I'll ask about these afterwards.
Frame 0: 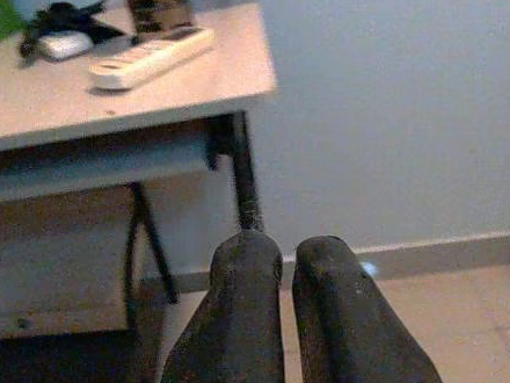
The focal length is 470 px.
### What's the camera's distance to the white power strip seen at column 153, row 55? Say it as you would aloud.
Four hundred forty-six millimetres

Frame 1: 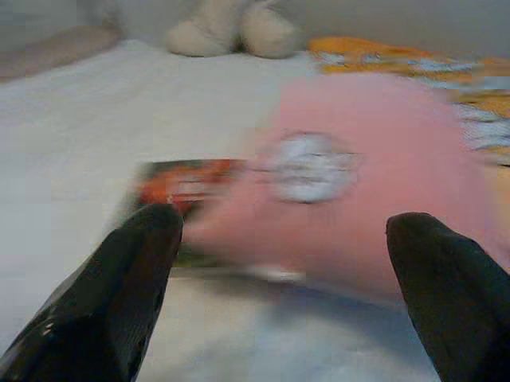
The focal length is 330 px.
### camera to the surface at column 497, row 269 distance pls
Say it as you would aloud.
Sixty-seven millimetres

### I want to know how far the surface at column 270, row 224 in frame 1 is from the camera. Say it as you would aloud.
Two hundred thirty-eight millimetres

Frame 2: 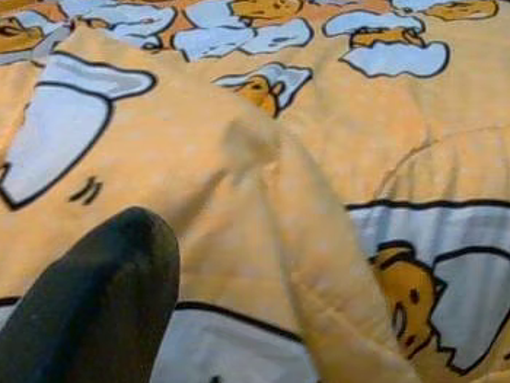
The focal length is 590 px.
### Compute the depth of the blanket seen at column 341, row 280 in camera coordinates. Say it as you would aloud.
Three hundred ninety-seven millimetres

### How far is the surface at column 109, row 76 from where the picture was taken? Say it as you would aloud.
Four hundred ninety-six millimetres

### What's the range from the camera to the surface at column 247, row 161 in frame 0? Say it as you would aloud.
Five hundred twenty-nine millimetres

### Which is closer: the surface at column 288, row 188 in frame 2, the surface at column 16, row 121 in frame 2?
The surface at column 288, row 188 in frame 2

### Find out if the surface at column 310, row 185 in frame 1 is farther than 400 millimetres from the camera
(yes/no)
No

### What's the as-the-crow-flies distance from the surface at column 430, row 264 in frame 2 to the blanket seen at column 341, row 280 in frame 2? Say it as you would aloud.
Eighty-nine millimetres

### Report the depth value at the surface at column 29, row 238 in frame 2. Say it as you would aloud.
Four hundred twelve millimetres

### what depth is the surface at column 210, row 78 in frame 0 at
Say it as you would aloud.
Four hundred twenty-four millimetres

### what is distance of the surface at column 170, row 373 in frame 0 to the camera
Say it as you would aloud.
Sixty-five millimetres

